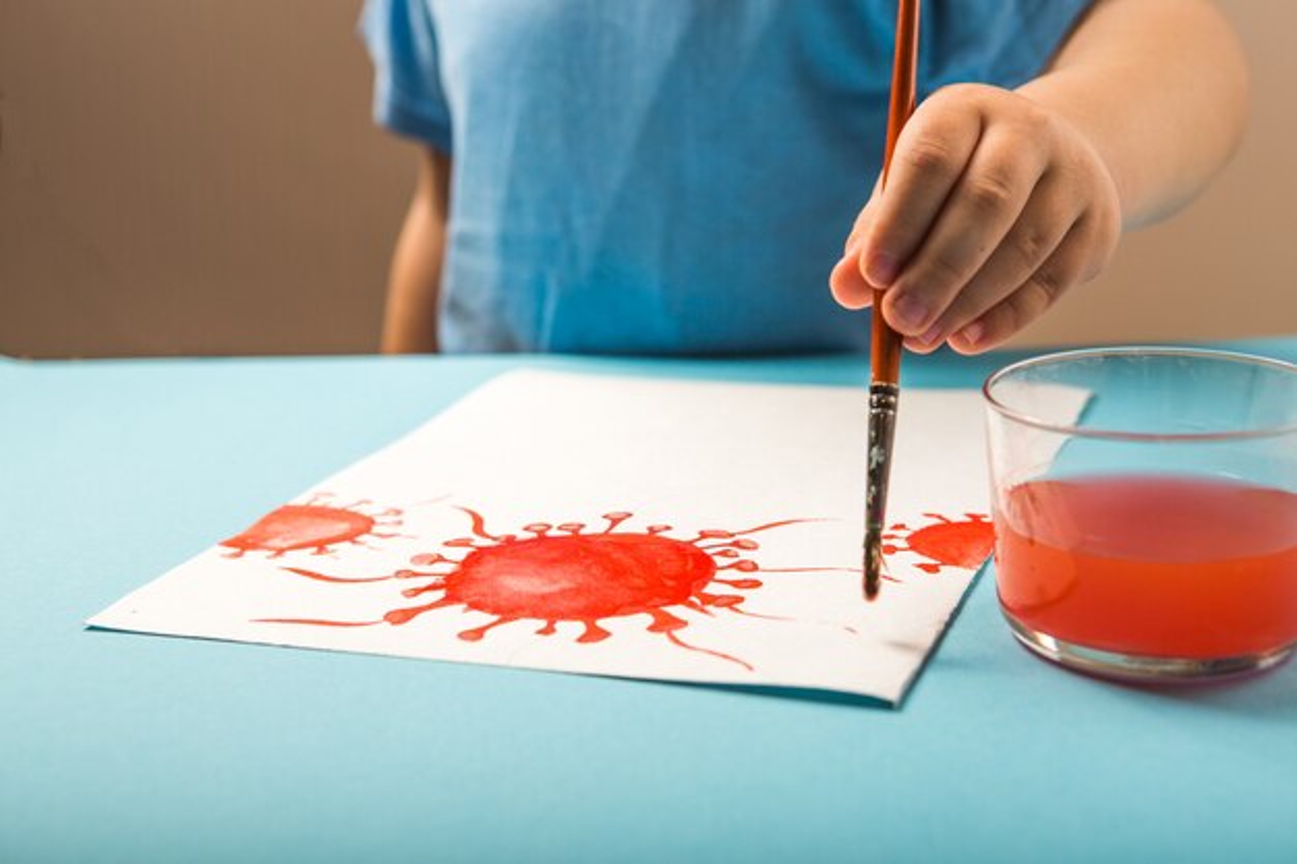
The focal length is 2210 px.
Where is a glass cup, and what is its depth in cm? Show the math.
Location: (1148, 510)
Edges: (1094, 353), (1202, 676)
Span in the image = √((1202 - 1094)² + (676 - 353)²) = 341 px
Physical span ≈ 7.8 cm
Depth = focal length × physical span / span in the image = 2210 × 7.8 / 341 = 50.6 cm
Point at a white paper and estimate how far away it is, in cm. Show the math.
Location: (628, 554)
Edges: (90, 620), (985, 512)
Span in the image = √((985 - 90)² + (620 - 512)²) = 901 px
Physical span ≈ 24.4 cm
Depth = focal length × physical span / span in the image = 2210 × 24.4 / 901 = 59.8 cm
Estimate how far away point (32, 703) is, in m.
0.517
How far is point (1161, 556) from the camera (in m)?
0.491
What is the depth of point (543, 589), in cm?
56.6
